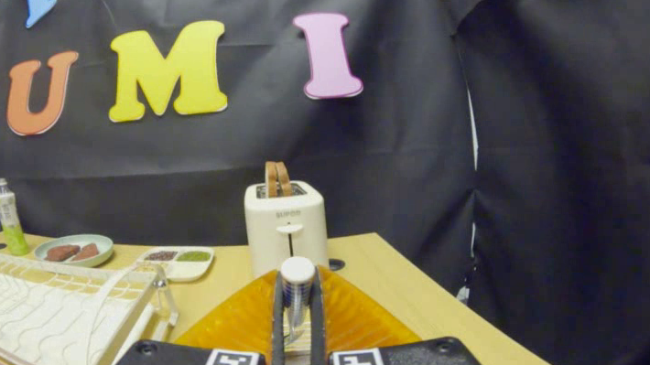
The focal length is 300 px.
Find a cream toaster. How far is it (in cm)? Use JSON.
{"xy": [284, 218], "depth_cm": 41.1}
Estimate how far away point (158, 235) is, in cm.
70.7
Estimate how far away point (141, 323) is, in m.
0.279
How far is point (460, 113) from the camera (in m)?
0.787
